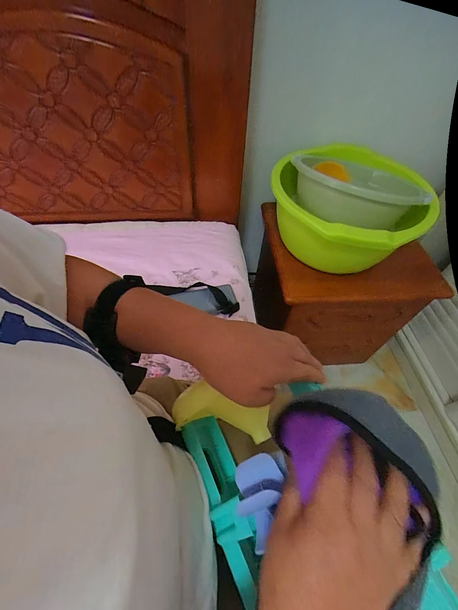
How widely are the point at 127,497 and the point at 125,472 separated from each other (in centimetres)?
1.4

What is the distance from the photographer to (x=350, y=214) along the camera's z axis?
0.664 meters

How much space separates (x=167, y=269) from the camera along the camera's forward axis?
2.299ft

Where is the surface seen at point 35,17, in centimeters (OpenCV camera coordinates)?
(-31.2, -46.2, 44.0)

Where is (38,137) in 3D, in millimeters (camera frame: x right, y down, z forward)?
(-435, -382, 625)

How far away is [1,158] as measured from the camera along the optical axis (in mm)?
662

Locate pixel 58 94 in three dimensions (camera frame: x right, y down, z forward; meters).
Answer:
(-0.341, -0.421, 0.548)

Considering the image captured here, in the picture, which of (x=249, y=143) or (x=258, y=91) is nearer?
(x=258, y=91)

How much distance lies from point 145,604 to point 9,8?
777 mm

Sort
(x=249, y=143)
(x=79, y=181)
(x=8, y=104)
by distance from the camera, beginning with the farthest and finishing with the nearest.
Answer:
1. (x=249, y=143)
2. (x=79, y=181)
3. (x=8, y=104)

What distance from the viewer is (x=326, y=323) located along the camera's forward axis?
833 millimetres

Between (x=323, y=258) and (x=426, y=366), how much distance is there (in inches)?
27.11

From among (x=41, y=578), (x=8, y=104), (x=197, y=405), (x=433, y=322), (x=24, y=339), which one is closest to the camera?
(x=41, y=578)

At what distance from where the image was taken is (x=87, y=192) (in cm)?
74.4

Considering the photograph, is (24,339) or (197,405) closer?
(24,339)

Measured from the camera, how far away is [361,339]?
2.996 feet

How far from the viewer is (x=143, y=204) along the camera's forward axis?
0.781m

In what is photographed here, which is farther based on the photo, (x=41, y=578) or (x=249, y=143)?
(x=249, y=143)

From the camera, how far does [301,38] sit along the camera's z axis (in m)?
0.496

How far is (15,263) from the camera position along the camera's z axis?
0.652 feet

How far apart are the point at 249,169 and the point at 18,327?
3.432 feet

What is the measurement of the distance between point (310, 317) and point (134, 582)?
72.7 cm

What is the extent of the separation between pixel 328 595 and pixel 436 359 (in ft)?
3.617
